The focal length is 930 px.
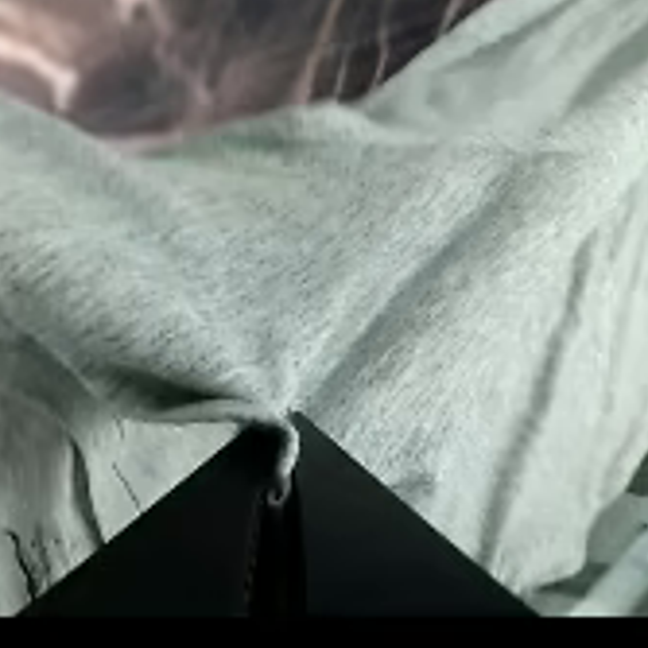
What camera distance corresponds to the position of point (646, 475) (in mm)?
585

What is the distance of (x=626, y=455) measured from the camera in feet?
1.829

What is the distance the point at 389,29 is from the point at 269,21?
0.219ft

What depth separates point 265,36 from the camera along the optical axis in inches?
14.48

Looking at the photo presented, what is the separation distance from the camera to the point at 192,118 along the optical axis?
35.4cm

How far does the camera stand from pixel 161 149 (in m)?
0.351

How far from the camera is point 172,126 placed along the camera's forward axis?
351mm

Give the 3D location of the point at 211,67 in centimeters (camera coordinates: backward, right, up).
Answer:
(-35.4, -4.3, 9.8)

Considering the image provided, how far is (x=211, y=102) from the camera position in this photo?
1.174 feet

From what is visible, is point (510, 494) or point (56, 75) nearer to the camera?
point (56, 75)

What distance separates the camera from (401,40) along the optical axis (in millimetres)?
417

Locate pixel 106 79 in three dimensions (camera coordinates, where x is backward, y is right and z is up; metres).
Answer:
(-0.330, -0.078, 0.088)

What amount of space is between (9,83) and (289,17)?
12.1 centimetres

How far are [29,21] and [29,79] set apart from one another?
0.75 inches

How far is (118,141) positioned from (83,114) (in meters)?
0.017

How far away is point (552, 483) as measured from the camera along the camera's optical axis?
51.0 cm

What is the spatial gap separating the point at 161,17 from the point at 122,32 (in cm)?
1.7

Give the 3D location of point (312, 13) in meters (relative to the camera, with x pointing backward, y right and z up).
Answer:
(-0.381, -0.005, 0.128)

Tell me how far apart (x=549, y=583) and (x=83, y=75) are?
0.380 meters
